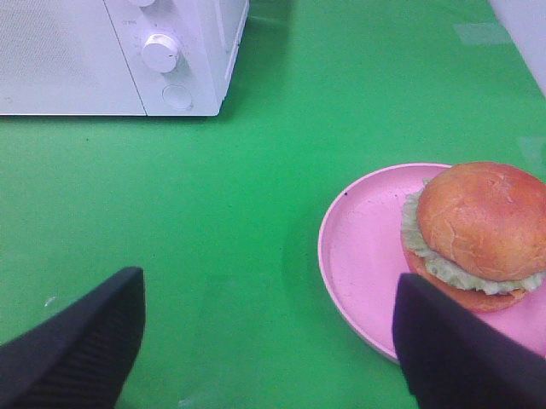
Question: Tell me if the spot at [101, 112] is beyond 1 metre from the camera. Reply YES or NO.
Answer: NO.

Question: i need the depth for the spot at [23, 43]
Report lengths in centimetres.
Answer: Approximately 45.6 centimetres.

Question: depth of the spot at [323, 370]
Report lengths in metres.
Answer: 0.339 metres from the camera.

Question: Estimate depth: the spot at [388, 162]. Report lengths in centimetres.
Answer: Around 46.9 centimetres.

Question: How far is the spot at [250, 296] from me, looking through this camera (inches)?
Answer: 15.2 inches.

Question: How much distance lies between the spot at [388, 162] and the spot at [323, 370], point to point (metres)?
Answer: Roughly 0.233 metres.

